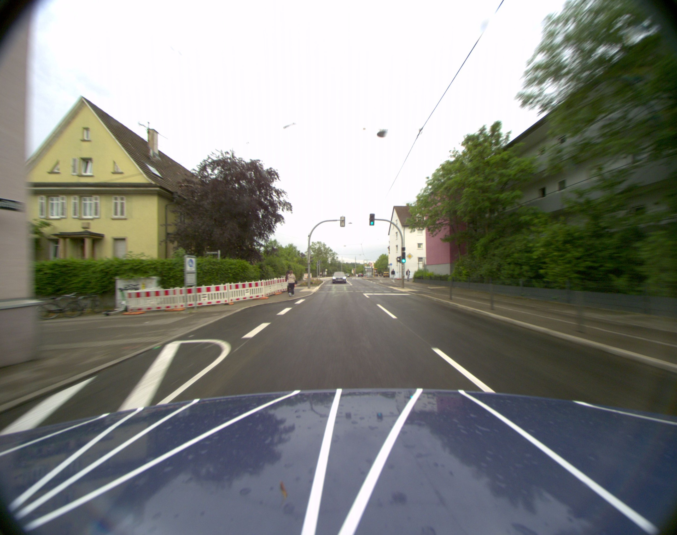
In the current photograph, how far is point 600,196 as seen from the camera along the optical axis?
1134 cm

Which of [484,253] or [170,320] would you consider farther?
[484,253]

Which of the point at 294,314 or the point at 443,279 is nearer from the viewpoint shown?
the point at 294,314

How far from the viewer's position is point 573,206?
10310 mm

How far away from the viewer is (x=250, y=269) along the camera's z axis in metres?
15.8

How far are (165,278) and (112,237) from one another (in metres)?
8.73

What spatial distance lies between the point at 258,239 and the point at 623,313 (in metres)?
22.1

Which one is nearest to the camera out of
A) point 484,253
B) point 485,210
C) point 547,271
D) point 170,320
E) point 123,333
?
point 123,333

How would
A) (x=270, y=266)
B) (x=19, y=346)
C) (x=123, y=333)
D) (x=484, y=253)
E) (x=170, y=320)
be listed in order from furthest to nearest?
(x=270, y=266)
(x=484, y=253)
(x=170, y=320)
(x=123, y=333)
(x=19, y=346)

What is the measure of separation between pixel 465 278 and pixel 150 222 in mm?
23978

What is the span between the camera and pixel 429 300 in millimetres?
12686

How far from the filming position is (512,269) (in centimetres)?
1349

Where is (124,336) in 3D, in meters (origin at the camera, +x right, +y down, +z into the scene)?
(-6.53, 2.02, 7.21)

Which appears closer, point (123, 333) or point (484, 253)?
point (123, 333)

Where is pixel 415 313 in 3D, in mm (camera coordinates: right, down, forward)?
(2837, 1632, 8888)

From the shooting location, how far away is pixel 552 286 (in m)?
12.7

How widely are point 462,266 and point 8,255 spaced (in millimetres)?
21646

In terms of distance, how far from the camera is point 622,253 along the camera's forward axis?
9.08 meters

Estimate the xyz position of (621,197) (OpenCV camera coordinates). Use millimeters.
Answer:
(11398, -2922, 9610)

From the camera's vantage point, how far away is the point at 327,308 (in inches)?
409

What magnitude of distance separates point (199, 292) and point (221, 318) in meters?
3.29

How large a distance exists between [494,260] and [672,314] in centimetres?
857

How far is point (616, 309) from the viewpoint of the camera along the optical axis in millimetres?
8433
